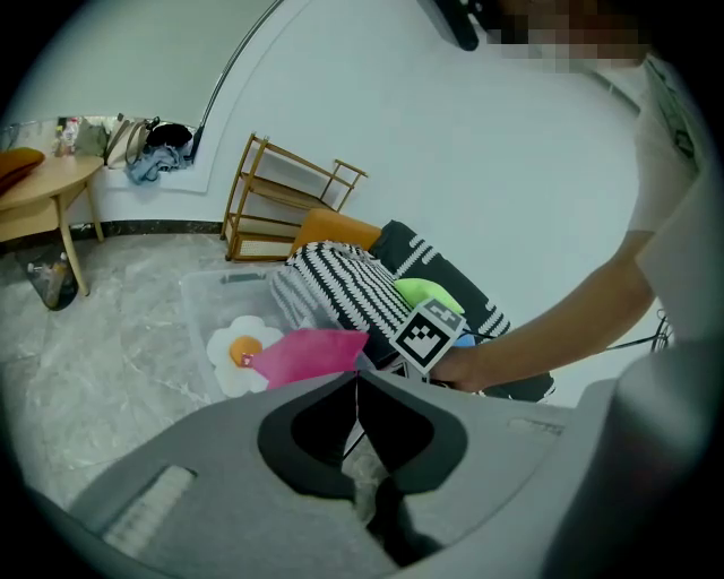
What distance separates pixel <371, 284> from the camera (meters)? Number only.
0.764
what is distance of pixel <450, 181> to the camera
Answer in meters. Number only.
0.930
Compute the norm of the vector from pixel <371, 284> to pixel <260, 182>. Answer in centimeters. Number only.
90.7
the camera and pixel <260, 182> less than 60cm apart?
nope
